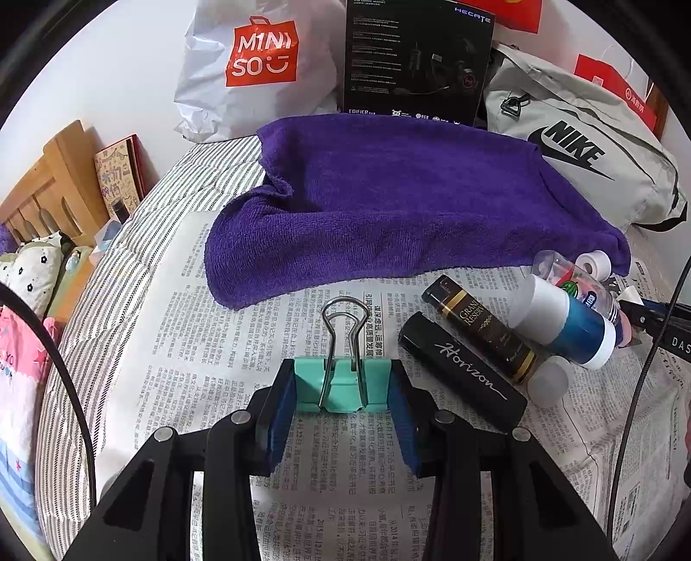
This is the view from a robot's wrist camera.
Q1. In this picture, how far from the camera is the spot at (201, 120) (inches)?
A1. 10.4 inches.

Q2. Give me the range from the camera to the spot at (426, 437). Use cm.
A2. 6.7 centimeters.

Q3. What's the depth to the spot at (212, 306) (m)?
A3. 0.144 meters.

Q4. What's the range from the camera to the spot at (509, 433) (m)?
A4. 0.062 meters.

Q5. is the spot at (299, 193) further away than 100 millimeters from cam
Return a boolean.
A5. True

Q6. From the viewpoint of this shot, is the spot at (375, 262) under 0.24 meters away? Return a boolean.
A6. True

